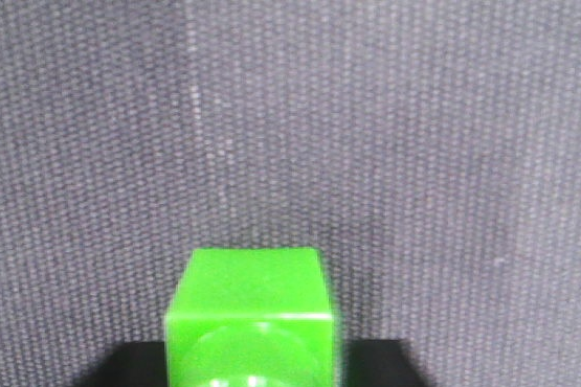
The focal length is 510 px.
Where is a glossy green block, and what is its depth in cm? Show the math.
Position in the image: (250, 321)
Endpoints: (168, 372), (332, 377)
Span in pixels = sqrt((332 - 168)^2 + (377 - 372)^2) = 164 px
Physical span ≈ 2.8 cm
Depth = focal length * physical span / span in pixels = 510 * 2.8 / 164 = 8.7 cm
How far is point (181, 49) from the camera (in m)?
0.11
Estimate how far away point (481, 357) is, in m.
0.13
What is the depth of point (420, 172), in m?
0.12
